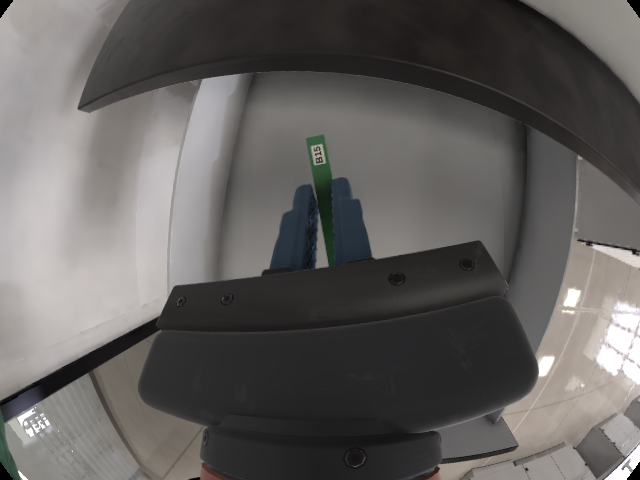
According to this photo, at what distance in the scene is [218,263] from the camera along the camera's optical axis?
13.60 inches

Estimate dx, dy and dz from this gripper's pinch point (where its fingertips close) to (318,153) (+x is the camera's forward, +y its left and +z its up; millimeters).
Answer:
(2, 4, 29)

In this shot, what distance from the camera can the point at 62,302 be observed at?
301 mm

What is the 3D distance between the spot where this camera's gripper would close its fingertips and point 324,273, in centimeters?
9.2

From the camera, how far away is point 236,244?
0.34m

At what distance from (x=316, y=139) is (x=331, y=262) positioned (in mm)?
85

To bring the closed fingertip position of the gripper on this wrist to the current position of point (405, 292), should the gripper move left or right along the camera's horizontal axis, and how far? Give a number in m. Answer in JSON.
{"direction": "right", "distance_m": 0.018}

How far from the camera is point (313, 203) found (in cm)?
13.8

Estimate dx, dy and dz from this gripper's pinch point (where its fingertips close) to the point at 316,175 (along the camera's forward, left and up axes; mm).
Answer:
(4, 5, 14)

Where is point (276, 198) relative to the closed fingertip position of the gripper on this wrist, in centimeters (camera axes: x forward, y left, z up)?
(17.0, 6.4, 2.8)

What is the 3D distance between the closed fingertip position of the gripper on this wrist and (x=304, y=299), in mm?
100

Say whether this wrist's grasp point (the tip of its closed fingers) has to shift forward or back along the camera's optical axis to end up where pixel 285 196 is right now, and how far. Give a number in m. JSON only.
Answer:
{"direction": "forward", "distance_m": 0.168}

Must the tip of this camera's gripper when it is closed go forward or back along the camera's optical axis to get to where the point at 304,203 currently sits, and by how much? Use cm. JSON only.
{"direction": "back", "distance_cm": 2.3}

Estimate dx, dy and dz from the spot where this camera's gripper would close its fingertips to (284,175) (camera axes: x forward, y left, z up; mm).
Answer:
(165, 52, 60)

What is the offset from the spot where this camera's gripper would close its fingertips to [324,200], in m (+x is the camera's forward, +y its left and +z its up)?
(0.005, 0.000, -0.003)

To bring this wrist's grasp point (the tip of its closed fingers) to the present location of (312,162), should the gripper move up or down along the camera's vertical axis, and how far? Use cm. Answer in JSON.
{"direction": "up", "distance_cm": 2.3}

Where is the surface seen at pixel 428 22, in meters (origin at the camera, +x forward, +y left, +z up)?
(0.095, -0.071, 0.143)

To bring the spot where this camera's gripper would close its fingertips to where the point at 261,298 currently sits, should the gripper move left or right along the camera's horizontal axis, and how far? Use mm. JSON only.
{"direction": "left", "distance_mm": 20}
